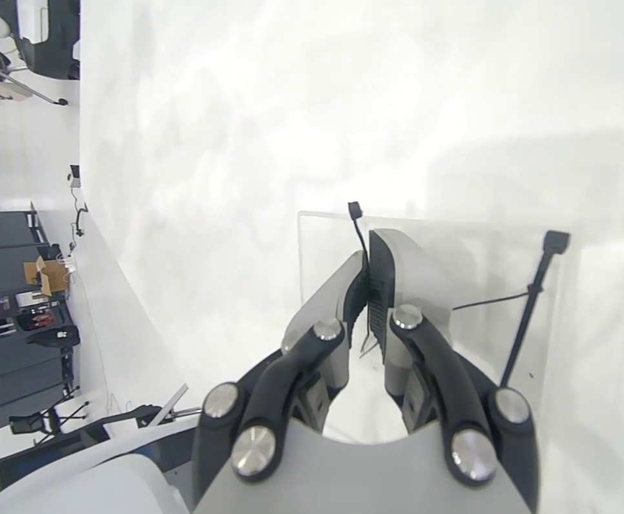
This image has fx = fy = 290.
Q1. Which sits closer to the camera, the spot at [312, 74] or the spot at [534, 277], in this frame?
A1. The spot at [534, 277]

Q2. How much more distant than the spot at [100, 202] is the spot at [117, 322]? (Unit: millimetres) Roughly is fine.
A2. 2862 millimetres

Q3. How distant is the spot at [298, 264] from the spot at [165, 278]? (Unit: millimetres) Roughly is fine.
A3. 206 millimetres

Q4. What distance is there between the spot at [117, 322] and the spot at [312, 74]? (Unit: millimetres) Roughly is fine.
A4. 3716 millimetres

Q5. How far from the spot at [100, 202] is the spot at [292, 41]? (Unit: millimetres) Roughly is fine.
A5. 375 millimetres

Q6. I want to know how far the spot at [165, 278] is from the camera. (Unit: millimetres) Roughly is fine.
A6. 338 millimetres

